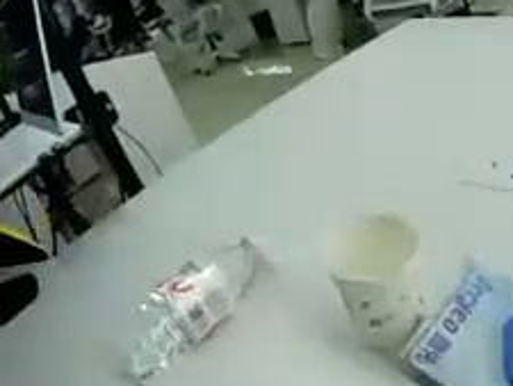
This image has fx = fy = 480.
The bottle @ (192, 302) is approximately 6 centimetres in width.
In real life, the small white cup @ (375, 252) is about 10 centimetres long.
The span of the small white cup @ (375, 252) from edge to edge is 5 centimetres.
